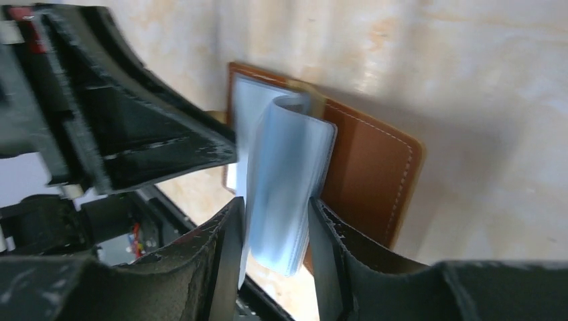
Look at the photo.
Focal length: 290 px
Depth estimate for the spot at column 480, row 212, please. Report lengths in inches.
4.7 in
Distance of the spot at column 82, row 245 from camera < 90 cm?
yes
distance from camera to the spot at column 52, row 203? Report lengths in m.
0.364 m
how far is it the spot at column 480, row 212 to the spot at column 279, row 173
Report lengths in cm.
9.1 cm
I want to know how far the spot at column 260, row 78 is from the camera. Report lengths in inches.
7.3 in
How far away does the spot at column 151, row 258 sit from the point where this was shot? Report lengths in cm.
7.3 cm
